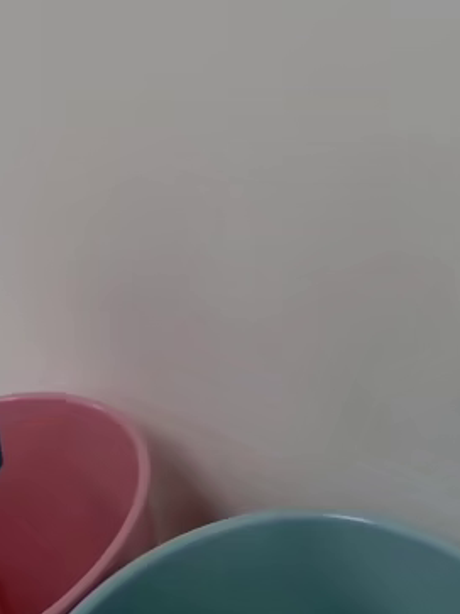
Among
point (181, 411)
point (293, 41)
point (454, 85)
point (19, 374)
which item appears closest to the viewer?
point (454, 85)

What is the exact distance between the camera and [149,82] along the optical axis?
24.1 centimetres

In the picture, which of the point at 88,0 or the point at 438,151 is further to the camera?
the point at 88,0

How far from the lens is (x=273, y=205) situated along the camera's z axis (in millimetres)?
228

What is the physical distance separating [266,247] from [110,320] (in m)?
0.111

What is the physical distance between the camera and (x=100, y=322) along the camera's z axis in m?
0.327

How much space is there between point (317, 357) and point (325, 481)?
57mm

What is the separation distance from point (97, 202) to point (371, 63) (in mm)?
146

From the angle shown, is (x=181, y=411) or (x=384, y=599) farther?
(x=181, y=411)

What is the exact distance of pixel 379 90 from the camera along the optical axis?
0.187 metres

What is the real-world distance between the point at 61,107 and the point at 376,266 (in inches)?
6.07

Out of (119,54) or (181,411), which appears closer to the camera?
(119,54)

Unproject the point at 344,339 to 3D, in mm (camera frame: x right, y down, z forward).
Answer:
(40, 11, 233)

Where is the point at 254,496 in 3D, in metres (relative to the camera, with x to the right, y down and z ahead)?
(0.011, 0.084, 0.307)

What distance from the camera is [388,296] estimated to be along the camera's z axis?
0.702 ft

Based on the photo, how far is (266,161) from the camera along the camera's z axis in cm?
22.2

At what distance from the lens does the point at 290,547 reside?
0.843ft

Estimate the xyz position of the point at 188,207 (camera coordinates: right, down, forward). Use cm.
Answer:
(-1.6, -3.9, 25.5)

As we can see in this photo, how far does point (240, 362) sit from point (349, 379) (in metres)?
0.050

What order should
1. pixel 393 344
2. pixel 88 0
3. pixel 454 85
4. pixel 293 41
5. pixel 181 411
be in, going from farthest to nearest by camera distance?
pixel 181 411, pixel 88 0, pixel 393 344, pixel 293 41, pixel 454 85

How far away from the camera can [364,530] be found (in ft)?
0.804

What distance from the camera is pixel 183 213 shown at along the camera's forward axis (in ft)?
0.847

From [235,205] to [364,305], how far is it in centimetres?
5.9
